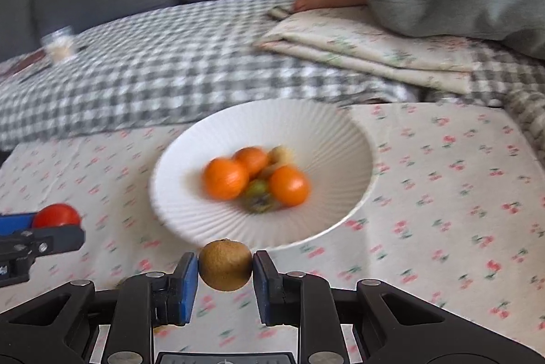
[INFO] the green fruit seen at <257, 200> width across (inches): 1.0
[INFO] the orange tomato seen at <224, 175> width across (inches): 1.7
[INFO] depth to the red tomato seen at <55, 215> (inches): 8.7
